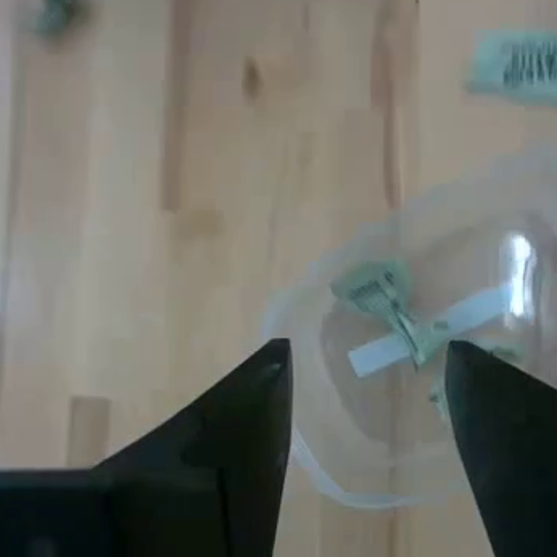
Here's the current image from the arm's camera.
**What's the planar correction from the current tool axis to the pale green paper sweetener packet at pixel (538, 66), in centimeters?**
8.4 centimeters right and 6.3 centimeters up.

**From the tips of the fingers, how far forward along the approach axis is the pale green paper sweetener packet at pixel (538, 66), in centimeters?**
That'd be 14.9 centimeters.

